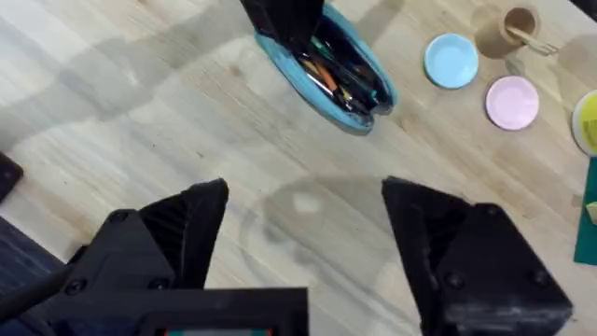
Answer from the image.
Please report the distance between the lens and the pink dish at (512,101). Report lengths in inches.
20
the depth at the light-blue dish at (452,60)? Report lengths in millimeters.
501
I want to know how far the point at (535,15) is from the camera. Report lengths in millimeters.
458
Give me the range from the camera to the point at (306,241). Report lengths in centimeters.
50
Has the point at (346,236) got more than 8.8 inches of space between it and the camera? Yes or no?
yes
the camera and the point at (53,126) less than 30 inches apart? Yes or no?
yes
